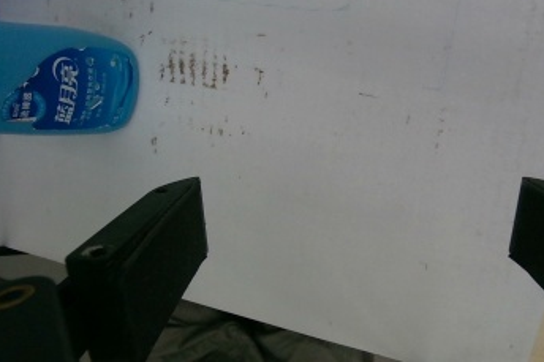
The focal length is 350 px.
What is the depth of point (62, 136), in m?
0.36
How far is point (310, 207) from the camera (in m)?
0.32
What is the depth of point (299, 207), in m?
0.32
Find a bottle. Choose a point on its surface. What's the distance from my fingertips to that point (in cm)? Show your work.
Where the fingertips would meet: at (352, 192), depth ~ 11.2 cm
Bottle: at (64, 70), depth ~ 25.8 cm
Forward = object depth - fingertip depth = 25.8 - 11.2 = 14.6 cm
Right of the fingertips ~ -20.6 cm
Down from the fingertips ~ -8.3 cm
Total distance = sqrt(forward**2 + right**2 + down**2) = sqrt(14.6**2 + (-20.6)**2 + (-8.3)**2) = 26.6 cm
